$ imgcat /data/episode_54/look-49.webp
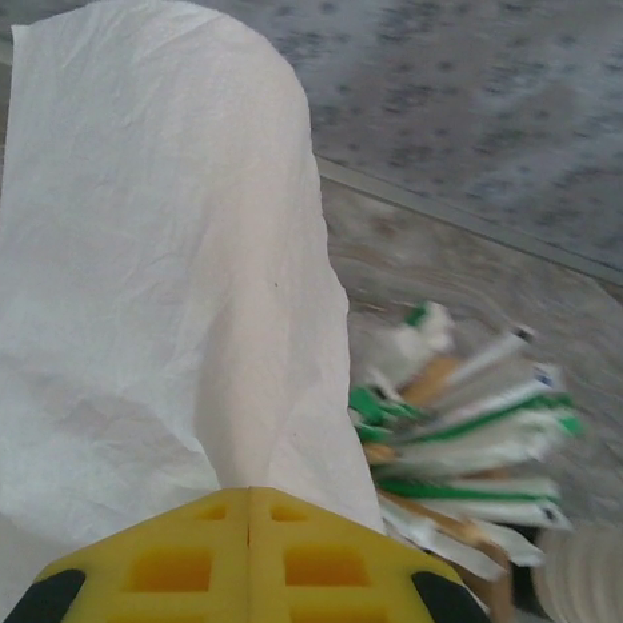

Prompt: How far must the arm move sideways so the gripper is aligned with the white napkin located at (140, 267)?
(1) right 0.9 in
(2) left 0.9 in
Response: 2

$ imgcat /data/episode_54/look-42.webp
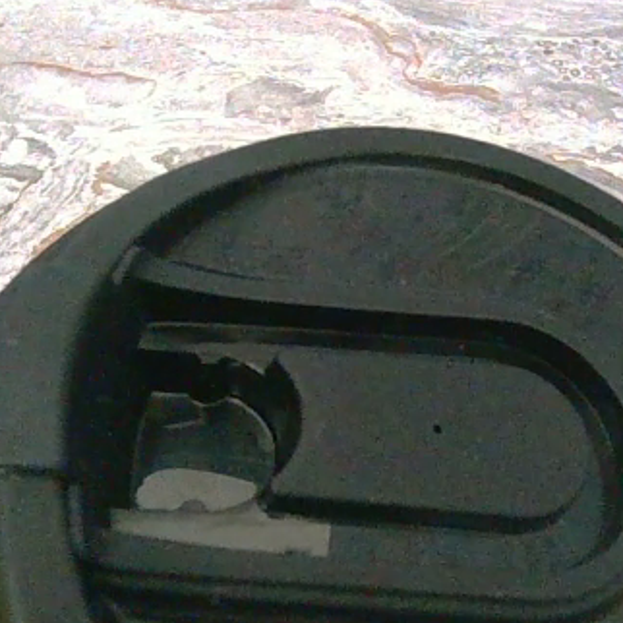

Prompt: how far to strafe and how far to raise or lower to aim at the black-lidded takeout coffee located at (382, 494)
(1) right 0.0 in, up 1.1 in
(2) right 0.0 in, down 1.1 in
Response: 1

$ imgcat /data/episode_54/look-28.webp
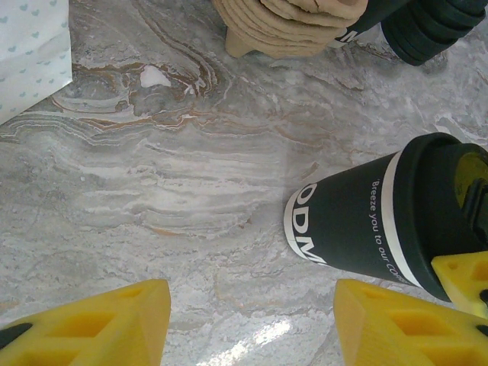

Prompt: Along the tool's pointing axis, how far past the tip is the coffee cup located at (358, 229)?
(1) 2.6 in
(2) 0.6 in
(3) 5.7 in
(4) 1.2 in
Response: 1

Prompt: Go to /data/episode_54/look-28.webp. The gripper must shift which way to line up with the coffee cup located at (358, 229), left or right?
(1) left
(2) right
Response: 2

